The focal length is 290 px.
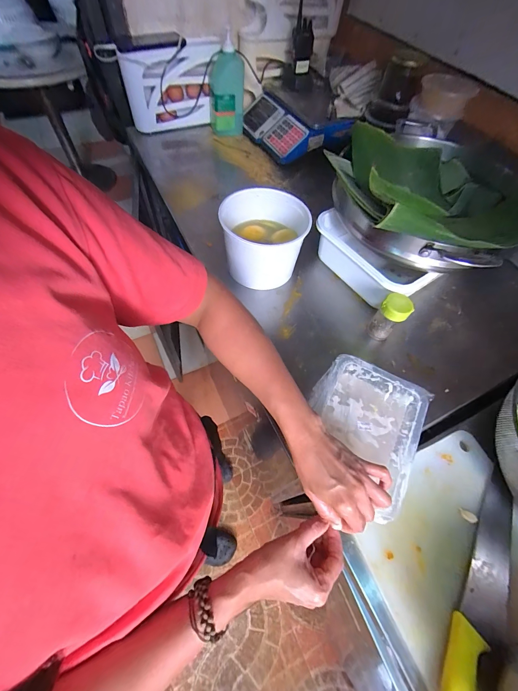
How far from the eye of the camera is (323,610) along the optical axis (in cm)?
92.9

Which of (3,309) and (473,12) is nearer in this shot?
(3,309)

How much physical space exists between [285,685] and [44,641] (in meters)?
1.162

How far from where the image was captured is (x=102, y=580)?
7.40 inches

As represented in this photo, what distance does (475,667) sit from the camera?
319 mm

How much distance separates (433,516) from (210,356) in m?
1.048

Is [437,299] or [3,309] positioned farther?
[437,299]

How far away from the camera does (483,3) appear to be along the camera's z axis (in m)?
0.536

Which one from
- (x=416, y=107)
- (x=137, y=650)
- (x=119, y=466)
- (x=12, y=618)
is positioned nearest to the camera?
(x=12, y=618)

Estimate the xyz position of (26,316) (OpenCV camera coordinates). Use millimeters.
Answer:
(-126, -16, 156)

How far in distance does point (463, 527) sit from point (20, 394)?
0.536 metres

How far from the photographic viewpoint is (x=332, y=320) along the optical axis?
54.1cm

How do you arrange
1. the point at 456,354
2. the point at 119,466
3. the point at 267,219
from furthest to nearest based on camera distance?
the point at 267,219 > the point at 456,354 > the point at 119,466

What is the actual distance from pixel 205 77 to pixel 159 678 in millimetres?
1120

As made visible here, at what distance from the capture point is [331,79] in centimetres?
85.2

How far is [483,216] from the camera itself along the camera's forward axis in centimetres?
48.4

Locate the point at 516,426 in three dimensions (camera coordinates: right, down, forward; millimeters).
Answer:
(369, 116, 412)

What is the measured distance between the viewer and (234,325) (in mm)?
334

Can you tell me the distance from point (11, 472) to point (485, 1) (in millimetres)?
968

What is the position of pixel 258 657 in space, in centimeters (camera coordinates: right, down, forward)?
(-0.3, 99.2, 91.5)

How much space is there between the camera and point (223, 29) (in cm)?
69.0

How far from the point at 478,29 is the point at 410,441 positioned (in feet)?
2.741

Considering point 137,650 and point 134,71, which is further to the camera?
point 134,71
